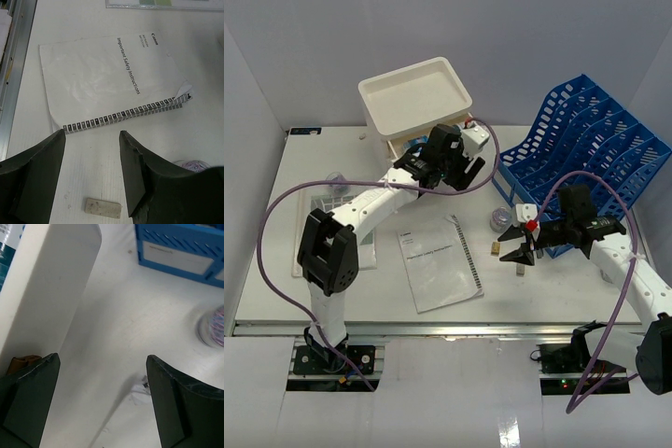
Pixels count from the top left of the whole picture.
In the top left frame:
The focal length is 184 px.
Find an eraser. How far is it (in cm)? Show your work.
Pixel: (103, 208)
Endpoints: (85, 205), (120, 211)
Size in pixels = √((120 − 85)² + (211 − 205)²) = 36 px
Actual size ≈ 5.5 cm
Depth = focal length × actual size / size in pixels = 184 × 5.5 / 36 = 28.1 cm
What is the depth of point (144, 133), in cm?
32.8
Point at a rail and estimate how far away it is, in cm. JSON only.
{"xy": [10, 84], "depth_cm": 33.3}
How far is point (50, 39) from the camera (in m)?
0.36
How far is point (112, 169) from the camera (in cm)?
30.4
